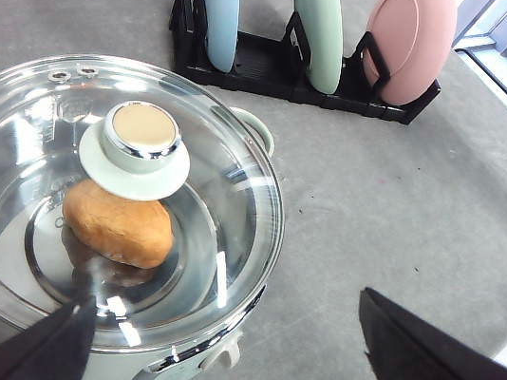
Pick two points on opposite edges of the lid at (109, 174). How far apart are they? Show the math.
Actual span: about 20.4 cm
Edges: (74, 295), (143, 63)
Apparent span = sqrt((143 - 74)^2 + (295 - 63)^2) = 242 px
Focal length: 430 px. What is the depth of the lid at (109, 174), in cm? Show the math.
Depth = focal length * actual span / apparent span = 430 * 20.4 / 242 = 36.2 cm
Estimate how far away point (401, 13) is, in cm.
62.6
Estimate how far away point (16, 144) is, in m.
0.34
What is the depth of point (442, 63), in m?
0.59
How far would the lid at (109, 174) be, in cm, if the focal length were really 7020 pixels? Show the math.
Depth = focal length * actual span / apparent span = 7020 * 20.4 / 242 = 591.8 cm
